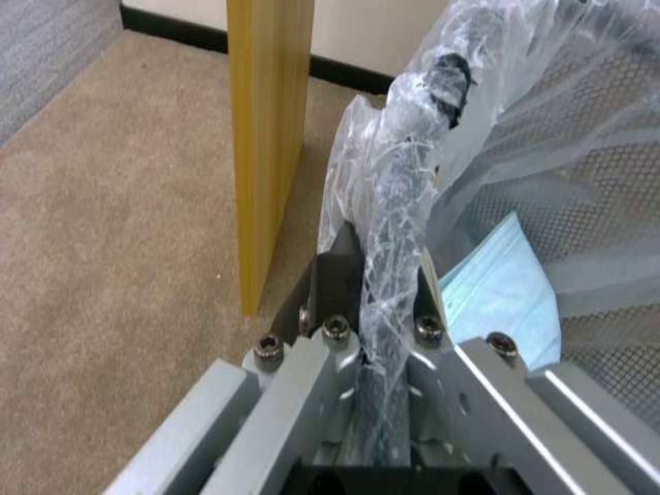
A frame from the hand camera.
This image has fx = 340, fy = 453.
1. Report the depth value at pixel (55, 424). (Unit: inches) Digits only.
16.0
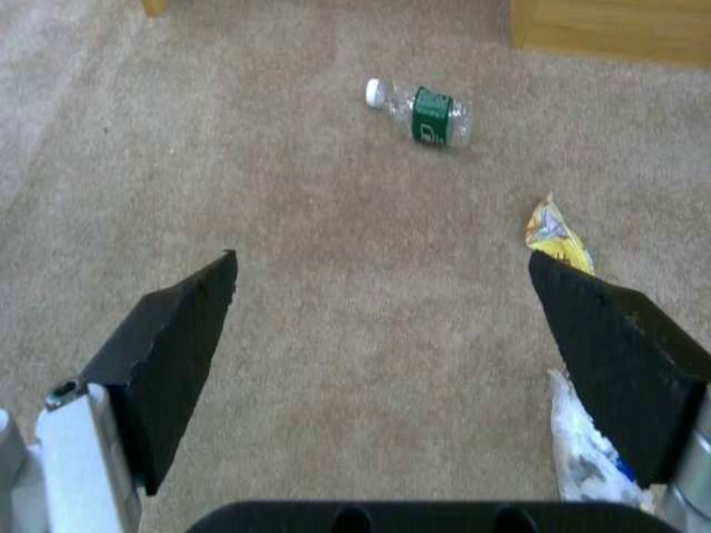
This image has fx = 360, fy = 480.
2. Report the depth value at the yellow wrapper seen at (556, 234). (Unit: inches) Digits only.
17.4
